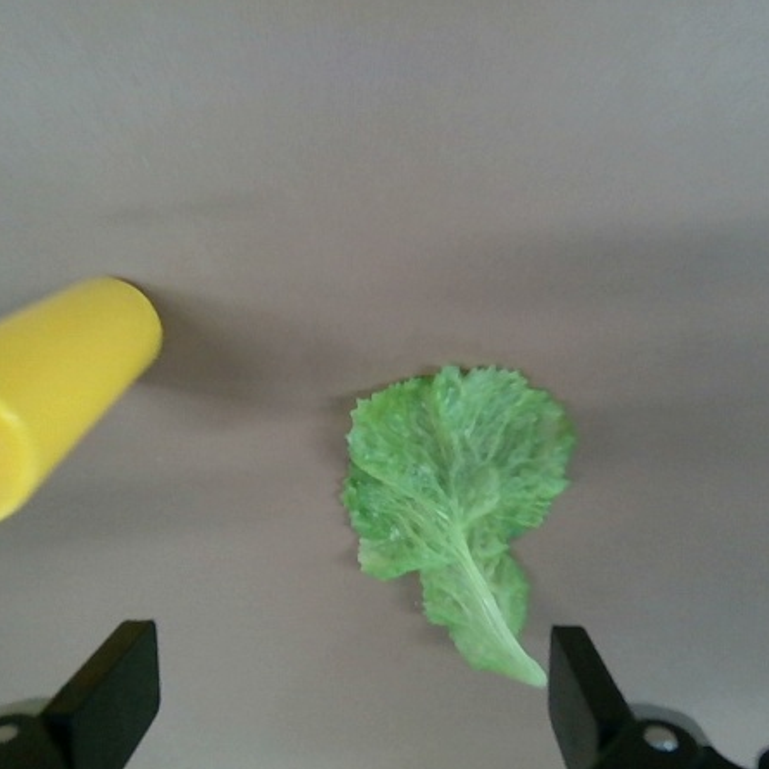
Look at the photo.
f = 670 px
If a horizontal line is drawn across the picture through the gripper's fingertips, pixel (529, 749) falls below it.
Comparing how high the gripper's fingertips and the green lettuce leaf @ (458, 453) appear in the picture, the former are lower.
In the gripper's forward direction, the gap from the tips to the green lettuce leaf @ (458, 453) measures 15.5 centimeters.
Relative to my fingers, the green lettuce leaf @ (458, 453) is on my right.
